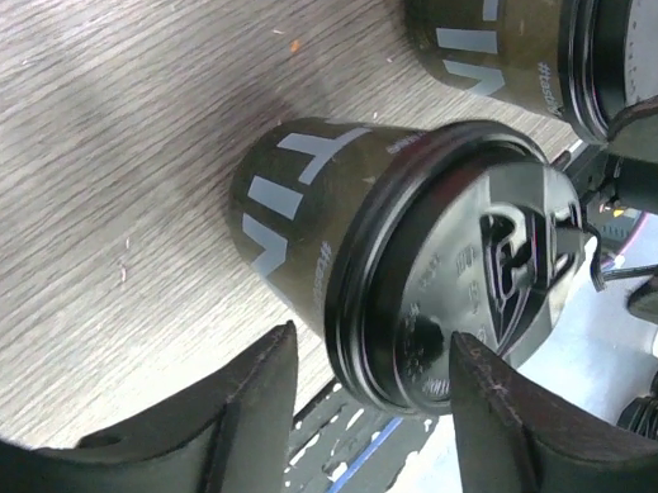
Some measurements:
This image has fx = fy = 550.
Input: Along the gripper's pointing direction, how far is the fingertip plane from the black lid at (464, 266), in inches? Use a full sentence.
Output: Moving straight along its axis, the tool tip reaches the level of the black lid at (464, 266) after 0.3 in.
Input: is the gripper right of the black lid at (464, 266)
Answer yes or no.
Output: No.
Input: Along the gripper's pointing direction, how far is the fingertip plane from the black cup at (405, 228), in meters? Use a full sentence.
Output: Along where the gripper points, the separation between its tips and the black cup at (405, 228) is 0.007 m.
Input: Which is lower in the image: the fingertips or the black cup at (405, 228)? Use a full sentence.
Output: In the image, the fingertips appear lower than the black cup at (405, 228).
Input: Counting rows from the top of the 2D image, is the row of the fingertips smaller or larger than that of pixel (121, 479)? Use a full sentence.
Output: The row number is smaller for the fingertips.
